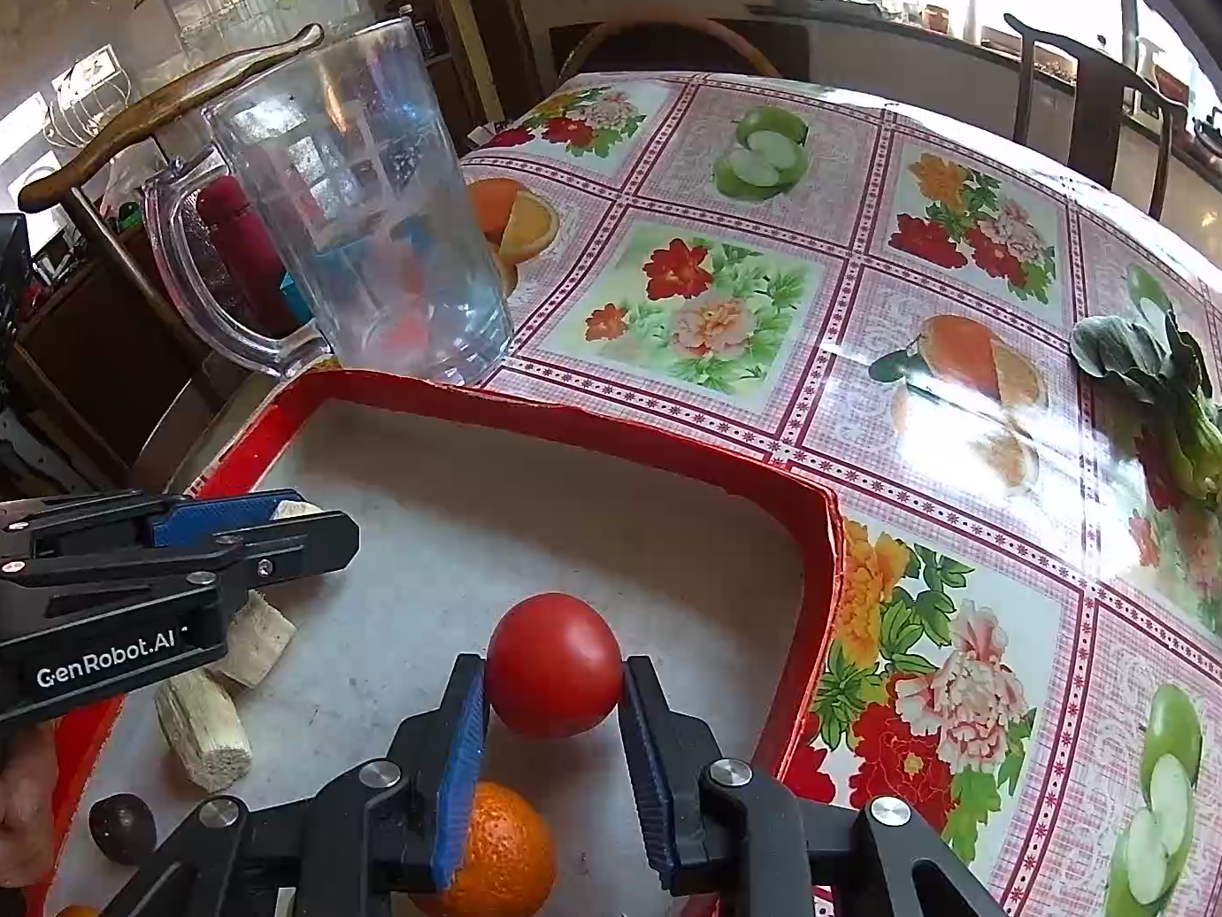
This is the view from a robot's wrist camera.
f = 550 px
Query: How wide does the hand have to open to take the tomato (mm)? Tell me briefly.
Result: The tomato: about 29 millimetres.
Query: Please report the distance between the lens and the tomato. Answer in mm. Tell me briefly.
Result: Somewhere near 110 millimetres.
